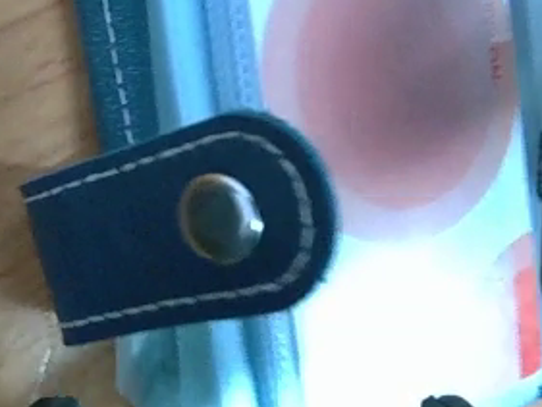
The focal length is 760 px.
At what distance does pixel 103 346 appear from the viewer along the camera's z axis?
0.113 meters

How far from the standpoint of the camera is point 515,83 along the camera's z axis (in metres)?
0.137

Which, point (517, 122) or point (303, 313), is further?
point (517, 122)

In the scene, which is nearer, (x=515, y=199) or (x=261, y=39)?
(x=261, y=39)

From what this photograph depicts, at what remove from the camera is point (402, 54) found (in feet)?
0.399

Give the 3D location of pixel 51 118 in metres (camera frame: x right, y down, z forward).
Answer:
(-0.031, -0.012, 0.106)

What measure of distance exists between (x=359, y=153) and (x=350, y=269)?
0.71 inches

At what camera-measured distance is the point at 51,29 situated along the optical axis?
105mm

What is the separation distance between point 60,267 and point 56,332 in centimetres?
1.8

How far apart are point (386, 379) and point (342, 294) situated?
17mm

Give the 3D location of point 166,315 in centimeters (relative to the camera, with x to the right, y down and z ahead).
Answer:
(-1.2, 1.3, 8.9)

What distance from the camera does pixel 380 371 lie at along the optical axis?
0.123 m

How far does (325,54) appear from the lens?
0.372 ft

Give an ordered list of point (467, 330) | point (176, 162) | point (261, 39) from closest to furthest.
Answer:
point (176, 162) → point (261, 39) → point (467, 330)

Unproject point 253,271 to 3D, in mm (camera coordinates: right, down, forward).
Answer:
(-2, 7, 83)

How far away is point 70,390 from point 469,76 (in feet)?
0.271

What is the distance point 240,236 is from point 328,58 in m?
0.043

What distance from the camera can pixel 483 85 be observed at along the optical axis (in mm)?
132

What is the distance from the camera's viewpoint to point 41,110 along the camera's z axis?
0.346ft

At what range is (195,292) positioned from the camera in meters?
0.087

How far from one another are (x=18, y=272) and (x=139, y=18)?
40 mm

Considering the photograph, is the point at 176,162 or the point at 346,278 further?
the point at 346,278

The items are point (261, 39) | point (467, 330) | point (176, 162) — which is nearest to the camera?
point (176, 162)
